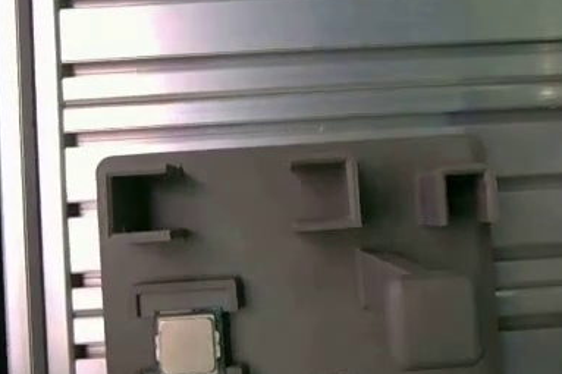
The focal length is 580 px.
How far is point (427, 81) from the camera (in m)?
0.336
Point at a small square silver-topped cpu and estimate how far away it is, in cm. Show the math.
Location: (188, 348)
Edge pixels: (156, 345), (220, 345)
Apparent span = 220 − 156 = 64 px
Actual span ≈ 3.4 cm
Distance from the camera = focal length × actual span ÷ apparent span = 580 × 3.4 ÷ 64 = 30.8 cm
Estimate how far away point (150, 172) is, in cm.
28.5
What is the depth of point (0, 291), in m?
1.147
